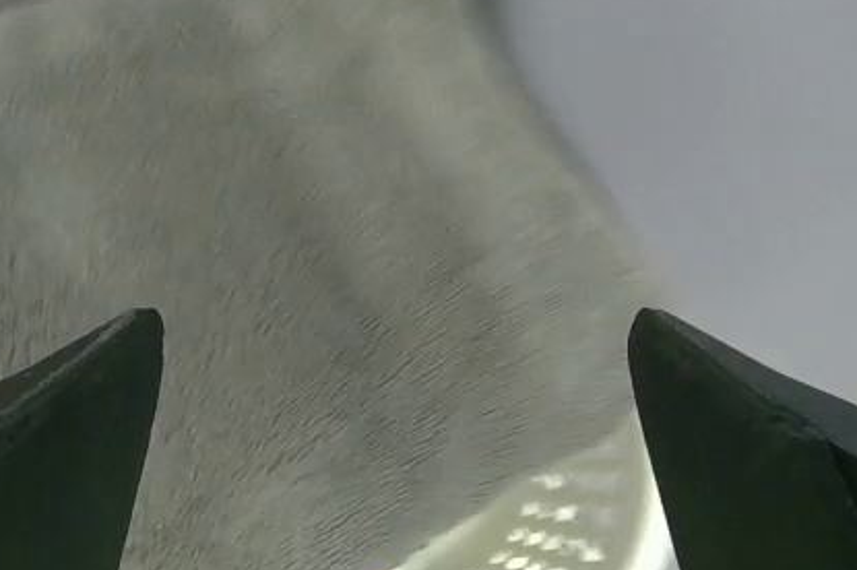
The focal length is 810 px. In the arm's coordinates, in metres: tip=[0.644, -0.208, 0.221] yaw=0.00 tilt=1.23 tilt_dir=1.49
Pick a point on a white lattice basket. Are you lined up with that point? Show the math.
White lattice basket: pixel (558, 562)
Going straight down, the gripper lands at: (327, 400)
Gap right in the picture: about 0.086 m
Gap up in the picture: about -0.047 m
Picture right, in the arm's axes = (cos(yaw), sin(yaw)) = (cos(0.00), sin(0.00)) = (1.000, 0.000)
Picture up, in the arm's axes = (-sin(yaw), cos(yaw)) = (0.000, 1.000)
Move = gap right * picture right + gap up * picture up = 0.086 * (1.000, 0.000) + (-0.047) * (0.000, 1.000) = (0.086, -0.047) m
Target = tip + move = (0.644, -0.208) + (0.086, -0.047) = (0.730, -0.255) m
Distance to move = sqrt(0.086^2 + (-0.047)^2) = 0.098 m
Lined up (within 0.02 m)? 0.098 >= 0.02, so no
